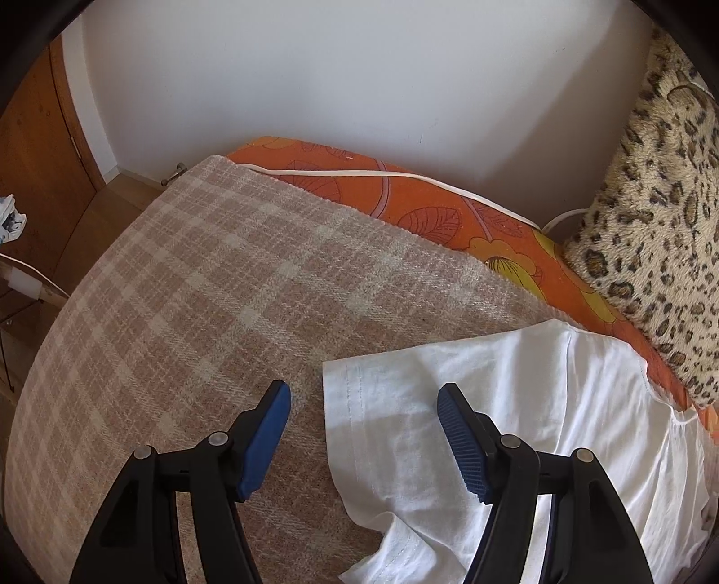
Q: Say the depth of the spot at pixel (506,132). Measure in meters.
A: 0.215 meters
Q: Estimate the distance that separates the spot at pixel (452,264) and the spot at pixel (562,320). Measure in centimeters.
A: 9.1 centimeters
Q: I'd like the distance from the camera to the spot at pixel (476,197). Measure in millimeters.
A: 214 millimeters
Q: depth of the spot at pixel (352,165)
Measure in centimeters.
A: 22.7 centimeters
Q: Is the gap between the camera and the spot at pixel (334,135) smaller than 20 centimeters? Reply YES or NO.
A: NO
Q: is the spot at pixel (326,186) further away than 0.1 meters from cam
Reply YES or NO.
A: YES
